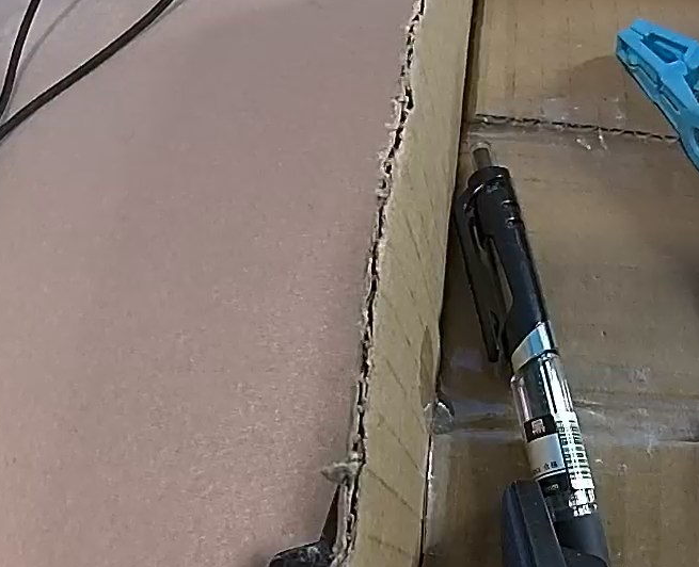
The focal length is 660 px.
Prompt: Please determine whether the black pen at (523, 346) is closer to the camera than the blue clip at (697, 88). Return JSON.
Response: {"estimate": true}

